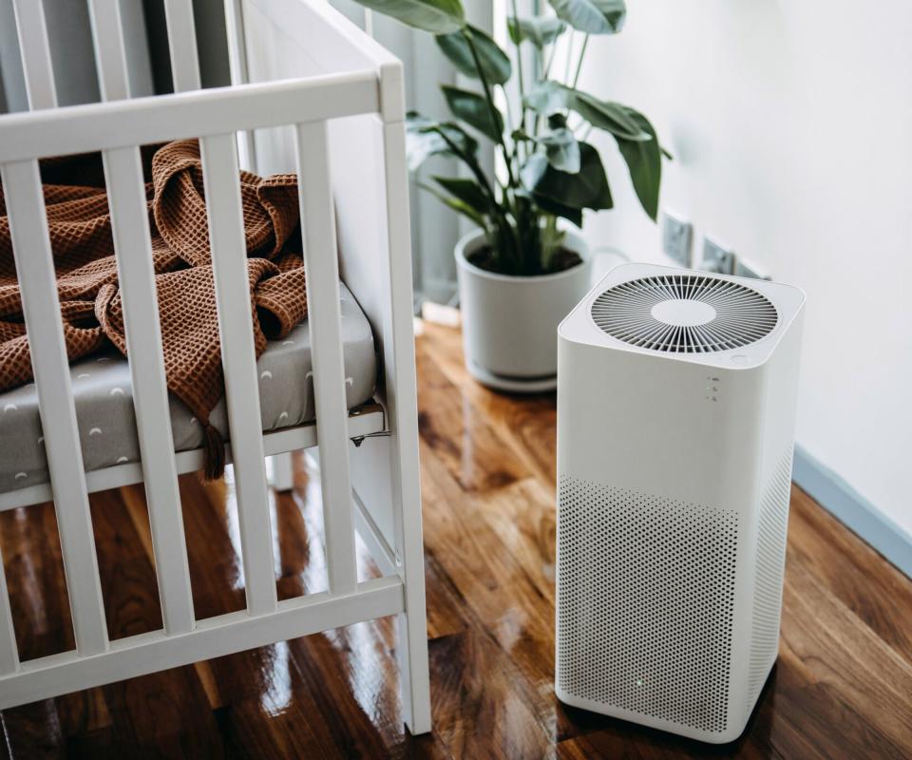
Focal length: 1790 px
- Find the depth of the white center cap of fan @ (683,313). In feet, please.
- Around 6.8 feet
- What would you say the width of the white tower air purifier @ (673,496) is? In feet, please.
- Around 0.9 feet
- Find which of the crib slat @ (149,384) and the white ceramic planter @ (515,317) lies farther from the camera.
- The white ceramic planter
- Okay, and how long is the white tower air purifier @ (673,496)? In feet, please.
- Around 1.7 feet
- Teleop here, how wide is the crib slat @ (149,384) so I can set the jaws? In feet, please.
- Around 0.1 feet
